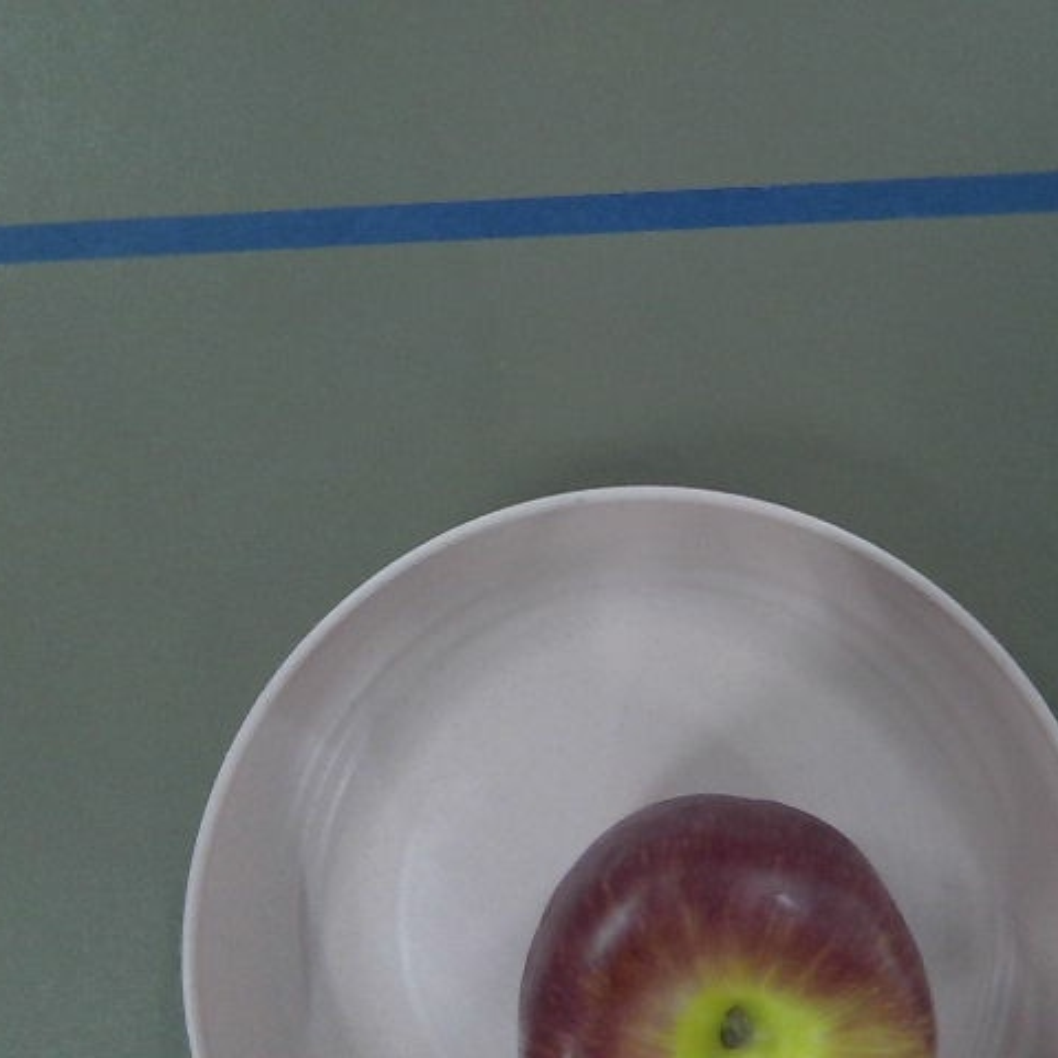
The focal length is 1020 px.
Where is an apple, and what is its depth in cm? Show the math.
Position in the image: (721, 926)
Endpoints: (538, 925), (907, 925)
Size in the image = 907 - 538 = 369 px
True size ~ 6.8 cm
Distance from the camera = focal length * true size / size in the image = 1020 * 6.8 / 369 = 18.8 cm
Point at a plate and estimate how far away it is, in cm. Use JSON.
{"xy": [580, 660], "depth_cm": 24.2}
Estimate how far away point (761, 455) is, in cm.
24.8
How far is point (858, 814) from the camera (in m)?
0.236
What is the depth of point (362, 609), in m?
0.225
